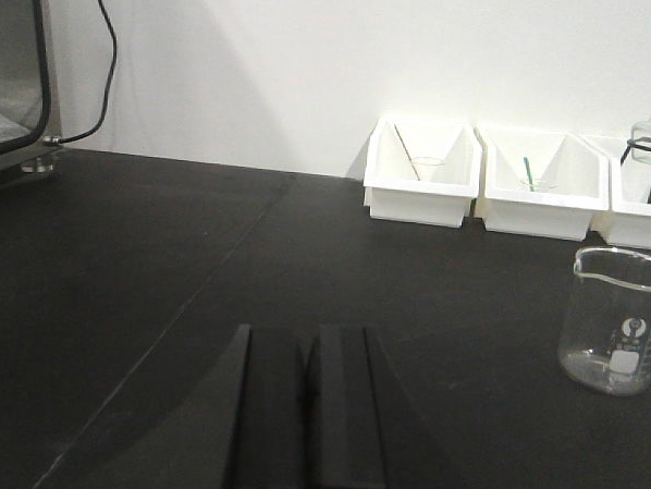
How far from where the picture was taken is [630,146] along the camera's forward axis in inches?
29.89

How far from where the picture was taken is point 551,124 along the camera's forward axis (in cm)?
89.6

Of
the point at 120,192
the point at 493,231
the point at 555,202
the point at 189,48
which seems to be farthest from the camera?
the point at 189,48

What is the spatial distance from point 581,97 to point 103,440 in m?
0.846

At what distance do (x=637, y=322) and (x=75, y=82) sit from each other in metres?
0.981

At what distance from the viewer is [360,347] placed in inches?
4.13

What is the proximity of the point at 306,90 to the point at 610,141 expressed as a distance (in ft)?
1.663

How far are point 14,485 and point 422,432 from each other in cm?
32.1

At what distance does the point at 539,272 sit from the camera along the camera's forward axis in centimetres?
64.1

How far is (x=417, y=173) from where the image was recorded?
0.855 m

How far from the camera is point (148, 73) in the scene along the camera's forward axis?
966 mm

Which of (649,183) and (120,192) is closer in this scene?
(649,183)

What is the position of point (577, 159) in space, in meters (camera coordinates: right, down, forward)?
(0.376, -0.128, 0.813)

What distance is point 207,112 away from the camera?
976 millimetres

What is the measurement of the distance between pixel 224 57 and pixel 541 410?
2.538 ft

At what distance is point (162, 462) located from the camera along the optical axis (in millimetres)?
73

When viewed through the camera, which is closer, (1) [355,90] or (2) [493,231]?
(2) [493,231]

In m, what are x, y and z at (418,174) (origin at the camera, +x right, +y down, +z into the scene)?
(0.148, -0.111, 0.852)

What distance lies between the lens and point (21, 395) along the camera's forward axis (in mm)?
382

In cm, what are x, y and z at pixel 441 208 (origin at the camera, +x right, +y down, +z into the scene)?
(16.2, -5.1, 75.2)

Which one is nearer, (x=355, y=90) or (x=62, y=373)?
(x=62, y=373)

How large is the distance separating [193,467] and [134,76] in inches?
40.16

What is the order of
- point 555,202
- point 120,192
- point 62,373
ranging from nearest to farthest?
1. point 62,373
2. point 555,202
3. point 120,192
